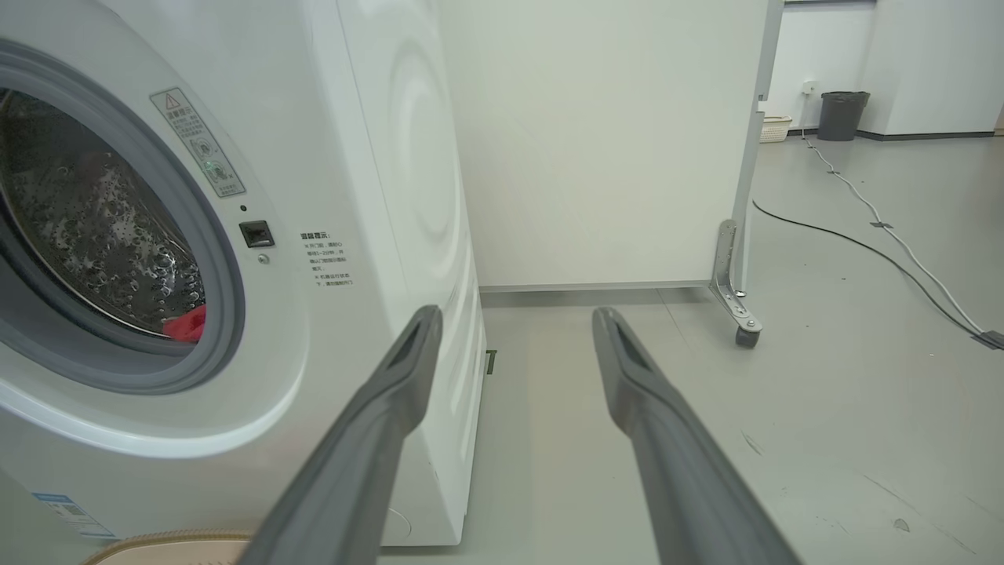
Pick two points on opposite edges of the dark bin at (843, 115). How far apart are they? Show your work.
Real size ≈ 22.7 cm
Opposite edges: (820, 112), (860, 118)
Size in the image = √((860 − 820)² + (118 − 112)²) = 40 px
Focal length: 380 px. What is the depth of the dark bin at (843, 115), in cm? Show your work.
Distance from the camera = focal length × real size ÷ size in the image = 380 × 22.7 ÷ 40 = 215.7 cm
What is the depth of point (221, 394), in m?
0.376
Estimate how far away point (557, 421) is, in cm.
66.5
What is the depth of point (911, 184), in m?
1.528
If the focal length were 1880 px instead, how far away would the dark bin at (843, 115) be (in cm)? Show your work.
Distance from the camera = focal length × real size ÷ size in the image = 1880 × 22.7 ÷ 40 = 1066.9 cm
